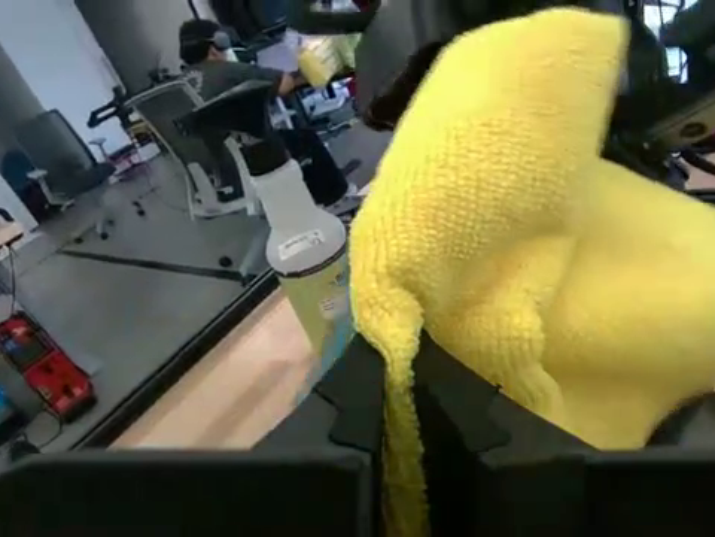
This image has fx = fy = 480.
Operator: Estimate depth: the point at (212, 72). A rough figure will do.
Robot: ~227cm.
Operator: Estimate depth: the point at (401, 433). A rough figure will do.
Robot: ~8cm.
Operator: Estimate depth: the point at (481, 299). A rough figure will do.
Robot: ~11cm.
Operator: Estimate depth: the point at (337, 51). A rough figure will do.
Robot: ~221cm.
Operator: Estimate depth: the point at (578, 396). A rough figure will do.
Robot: ~11cm.
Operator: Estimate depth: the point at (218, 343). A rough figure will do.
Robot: ~56cm.
